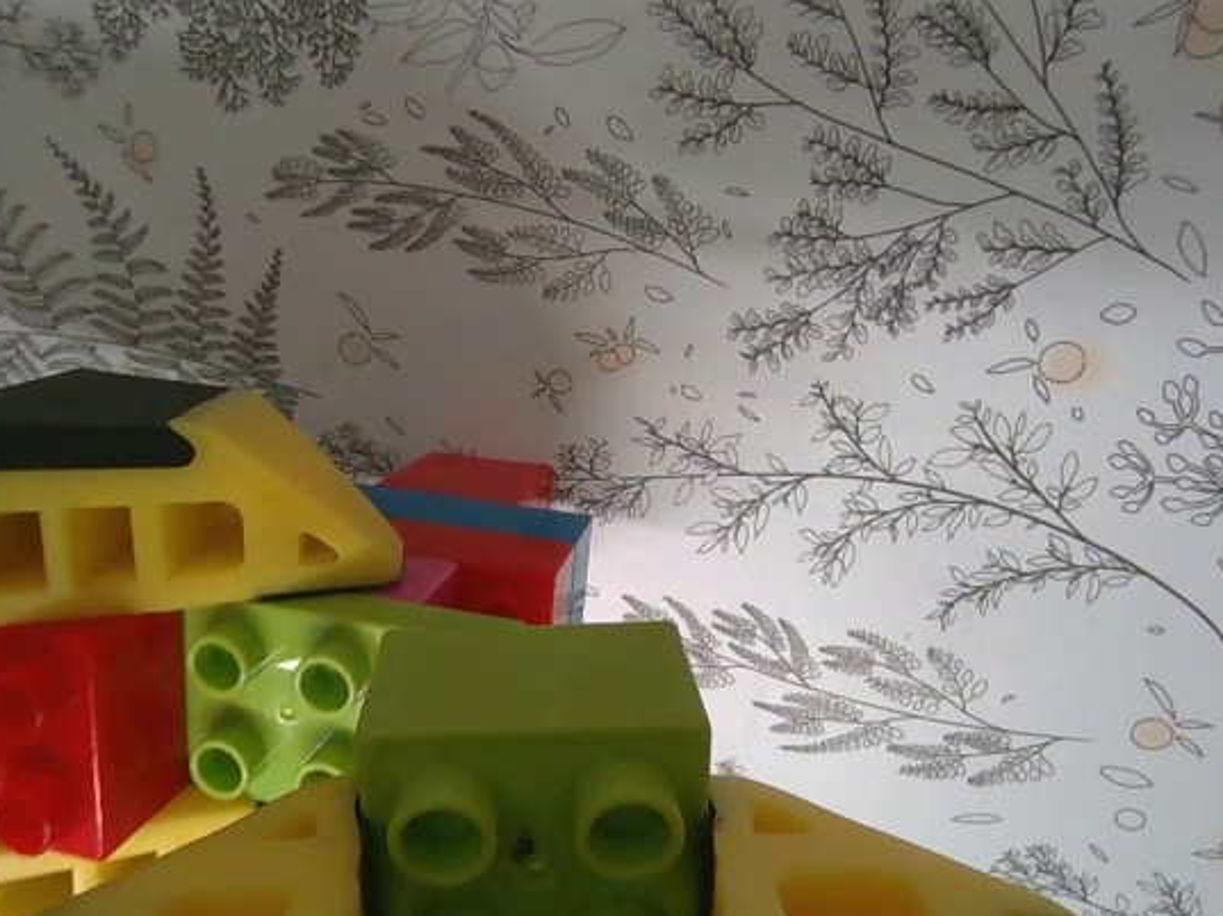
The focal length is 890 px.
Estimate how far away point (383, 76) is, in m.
0.20
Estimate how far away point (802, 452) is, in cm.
20.4
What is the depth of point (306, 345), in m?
0.23
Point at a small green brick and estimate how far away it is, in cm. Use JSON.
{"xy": [534, 762], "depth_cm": 7.8}
